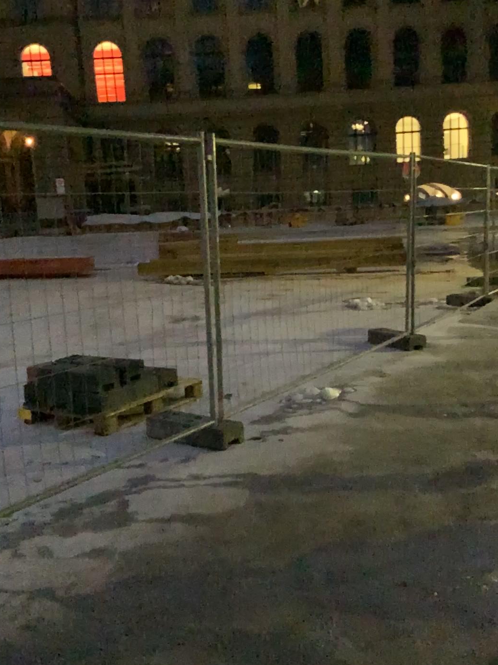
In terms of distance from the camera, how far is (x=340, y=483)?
165 inches

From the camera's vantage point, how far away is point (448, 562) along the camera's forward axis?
3.23 meters

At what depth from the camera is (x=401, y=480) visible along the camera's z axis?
4.19 m

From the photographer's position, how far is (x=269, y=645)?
2.68 metres

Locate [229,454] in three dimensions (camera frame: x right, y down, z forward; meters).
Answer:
(-0.12, 0.76, 4.66)

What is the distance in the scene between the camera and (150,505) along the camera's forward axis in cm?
398

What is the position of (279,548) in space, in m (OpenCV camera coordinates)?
(0.14, 0.99, 3.45)

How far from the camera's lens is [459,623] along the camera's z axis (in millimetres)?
2763

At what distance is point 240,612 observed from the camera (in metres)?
2.91

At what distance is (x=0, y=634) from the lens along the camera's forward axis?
2816mm

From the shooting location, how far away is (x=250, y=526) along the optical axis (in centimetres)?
369

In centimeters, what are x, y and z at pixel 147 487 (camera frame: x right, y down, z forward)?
(-57, 86, 422)
